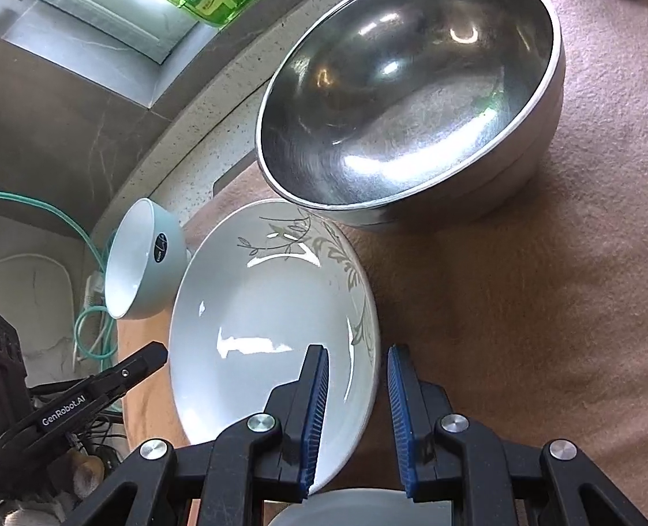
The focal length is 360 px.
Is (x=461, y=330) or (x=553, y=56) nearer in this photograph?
(x=553, y=56)

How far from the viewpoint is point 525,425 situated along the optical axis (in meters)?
0.123

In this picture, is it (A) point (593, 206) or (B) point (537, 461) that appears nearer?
(B) point (537, 461)

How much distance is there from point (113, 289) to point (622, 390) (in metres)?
0.387

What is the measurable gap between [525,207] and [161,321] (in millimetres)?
324

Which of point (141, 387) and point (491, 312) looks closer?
point (491, 312)

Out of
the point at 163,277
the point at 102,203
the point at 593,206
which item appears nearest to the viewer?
the point at 593,206

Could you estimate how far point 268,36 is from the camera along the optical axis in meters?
0.324

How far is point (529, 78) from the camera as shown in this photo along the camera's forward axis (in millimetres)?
114

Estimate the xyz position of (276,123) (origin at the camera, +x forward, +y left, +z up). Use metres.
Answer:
(0.170, 0.025, 0.070)

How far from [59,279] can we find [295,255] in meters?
0.559

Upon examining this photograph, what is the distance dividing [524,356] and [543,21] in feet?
0.450

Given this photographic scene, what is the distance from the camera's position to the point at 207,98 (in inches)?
15.01

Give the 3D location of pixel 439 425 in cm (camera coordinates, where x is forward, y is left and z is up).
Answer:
(7.5, -2.7, -3.9)

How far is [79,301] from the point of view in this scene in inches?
21.33

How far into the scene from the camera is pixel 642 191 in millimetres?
108

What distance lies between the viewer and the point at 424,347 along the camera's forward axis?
0.161 meters

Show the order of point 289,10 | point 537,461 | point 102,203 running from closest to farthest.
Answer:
1. point 537,461
2. point 289,10
3. point 102,203

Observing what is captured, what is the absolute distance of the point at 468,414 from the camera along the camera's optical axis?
141 mm

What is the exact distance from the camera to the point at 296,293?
8.58 inches

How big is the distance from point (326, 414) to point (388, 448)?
0.039m

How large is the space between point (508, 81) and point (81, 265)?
0.710m

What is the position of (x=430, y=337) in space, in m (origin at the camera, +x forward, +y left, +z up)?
(0.160, -0.050, -0.035)
